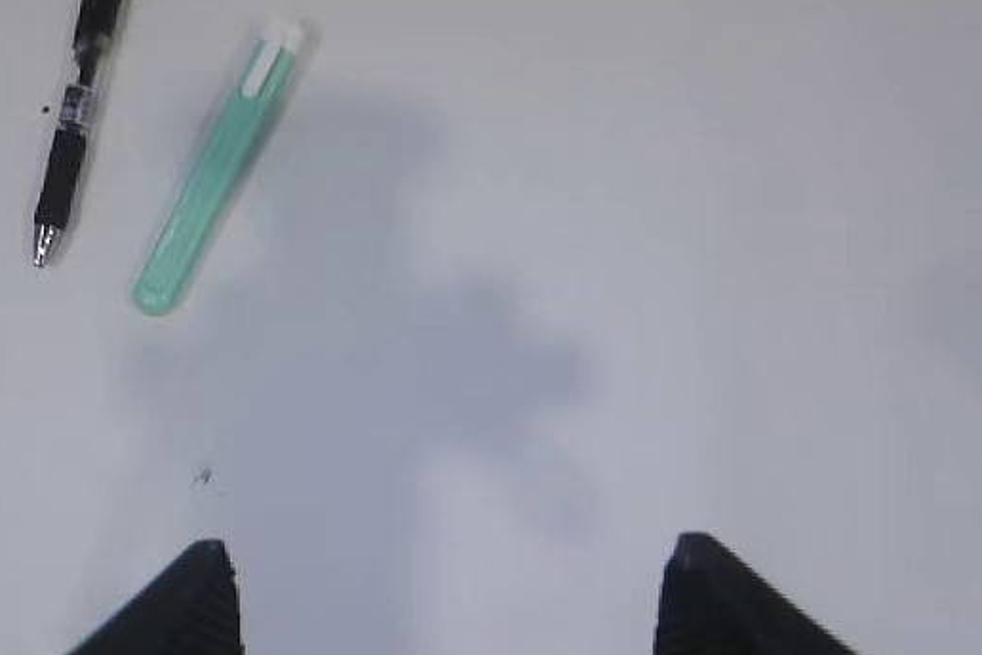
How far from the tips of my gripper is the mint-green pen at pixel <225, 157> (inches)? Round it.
11 inches

